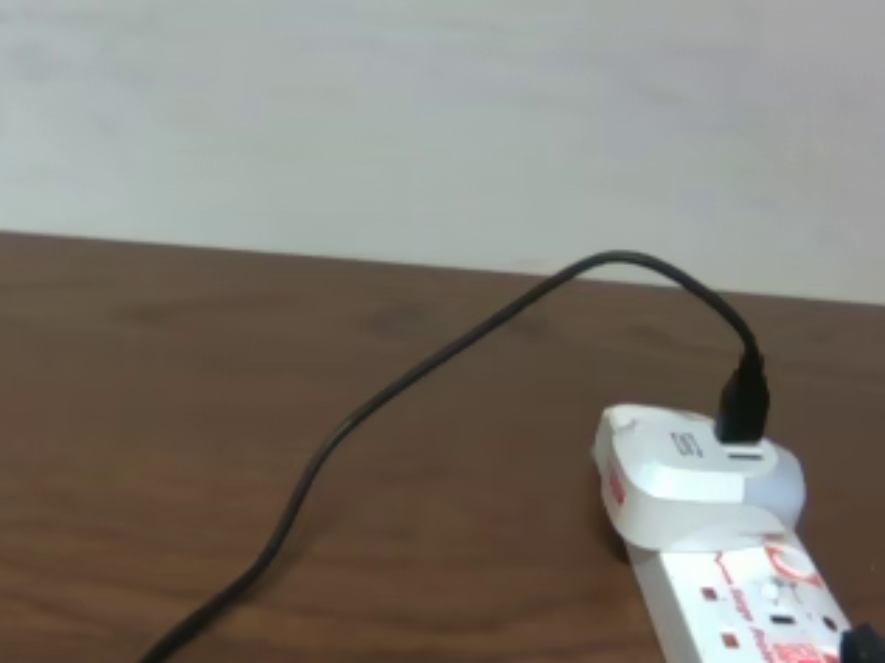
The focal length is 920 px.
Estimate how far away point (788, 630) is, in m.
0.306
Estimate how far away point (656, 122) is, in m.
0.568
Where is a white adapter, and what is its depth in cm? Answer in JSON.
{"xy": [703, 498], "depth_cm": 32.8}
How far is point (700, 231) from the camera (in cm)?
60.3
